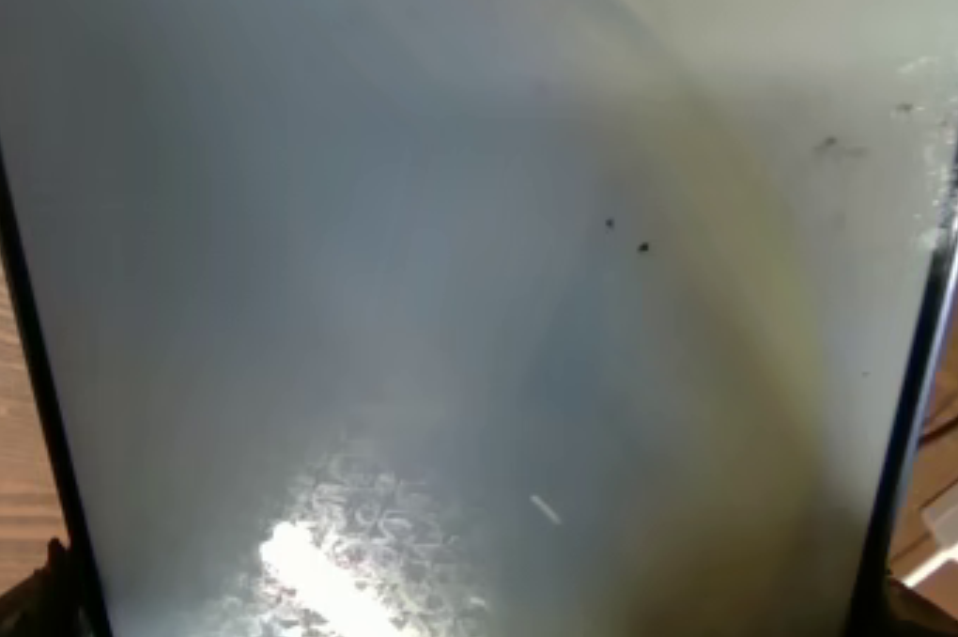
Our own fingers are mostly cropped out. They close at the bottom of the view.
Operator: Up-down offset from the TCP line to the phone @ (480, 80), per the wrist camera? Use cm.
Robot: 5.7 centimeters up in the wrist view.
